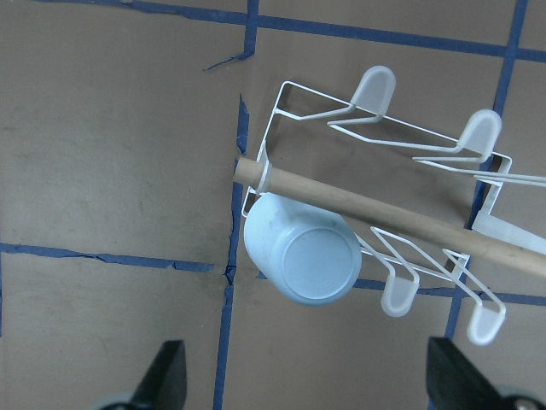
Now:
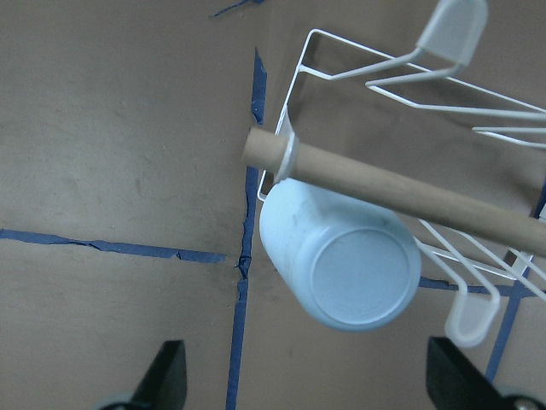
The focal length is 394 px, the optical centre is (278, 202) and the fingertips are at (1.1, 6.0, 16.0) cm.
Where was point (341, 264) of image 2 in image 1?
[304, 254]
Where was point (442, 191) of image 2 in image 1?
[369, 200]
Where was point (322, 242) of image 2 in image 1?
[290, 238]
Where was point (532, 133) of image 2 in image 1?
[459, 161]
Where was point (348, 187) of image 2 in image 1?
[305, 196]
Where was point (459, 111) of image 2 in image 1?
[400, 144]
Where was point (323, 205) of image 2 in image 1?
[291, 212]
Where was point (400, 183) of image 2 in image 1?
[340, 194]
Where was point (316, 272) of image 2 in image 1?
[285, 260]
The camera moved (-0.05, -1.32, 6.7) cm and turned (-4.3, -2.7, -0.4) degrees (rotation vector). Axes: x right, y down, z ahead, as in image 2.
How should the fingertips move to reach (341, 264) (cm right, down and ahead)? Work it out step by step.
Match in image 1: (304, 254)
Lens distortion: small
Without the rotation = (304, 254) rotated by (4.3, 2.7, 0.4) degrees = (322, 225)
Shift in y = 225 - 264 = -39 px
Pixels from centre = 225 - 202 = 23 px
Depth = (focal length * move down - pixels from centre * move ahead) / shift = (394 * (-1.32) - 23 * 6.7) / (-39) = (-520.08 - 154.1) / (-39) = -674.18 / (-39) = 17.3 cm
Right of the camera = (x - centre x) * depth / focal length = (341 - 278) * 17.3 / 394 = 2.8 cm
Down from the camera = (y - centre y) * depth / focal length = (264 - 202) * 17.3 / 394 = 2.7 cm
Offset = (right, down, depth) - fingertips = (2.8, 2.7, 17.3) - (1.1, 6.0, 16.0) = (1.7, -3.3, 1.3) cm
Is that point where the fingertips would close? no
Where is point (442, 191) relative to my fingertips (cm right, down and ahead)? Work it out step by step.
Match in image 1: (369, 200)
Lens distortion: small
Without the rotation = (369, 200) rotated by (4.3, 2.7, 0.4) degrees = (389, 171)
Shift in x = 389 - 442 = -53 px
Pixels from centre = 389 - 278 = 111 px
Depth = (focal length * move right - pixels from centre * move ahead) / shift = (394 * (-0.05) - 111 * 6.7) / (-53) = (-19.7 - 743.7) / (-53) = -763.4 / (-53) = 14.4 cm
Right of the camera = (x - centre x) * depth / focal length = (442 - 278) * 14.4 / 394 = 6.0 cm
Down from the camera = (y - centre y) * depth / focal length = (191 - 202) * 14.4 / 394 = -0.4 cm
Offset = (right, down, depth) - fingertips = (6.0, -0.4, 14.4) - (1.1, 6.0, 16.0) = (4.9, -6.4, -1.6) cm
Is that point where the fingertips would close? no
